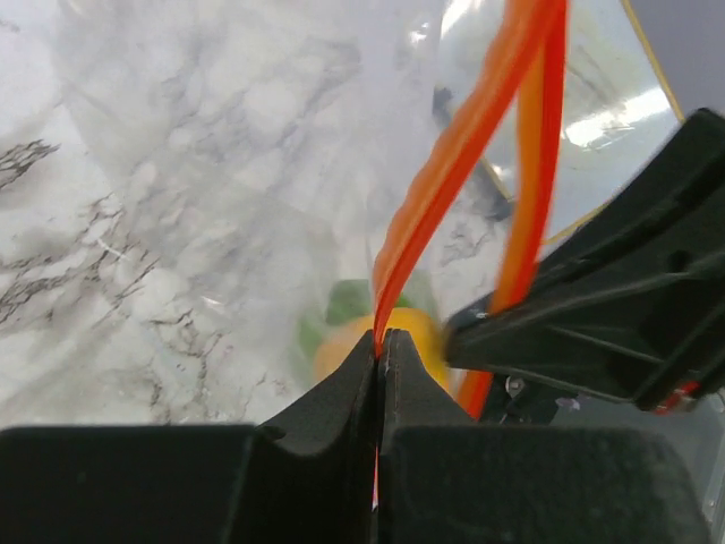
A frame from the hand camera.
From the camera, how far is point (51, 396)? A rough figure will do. 13 inches, roughly.
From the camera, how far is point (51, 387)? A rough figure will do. 13 inches, roughly.
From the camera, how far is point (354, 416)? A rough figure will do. 3 inches, roughly.
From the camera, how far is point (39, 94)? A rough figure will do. 14 inches, roughly.
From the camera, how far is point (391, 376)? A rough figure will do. 4 inches, roughly.
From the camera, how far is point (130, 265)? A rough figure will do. 14 inches, roughly.
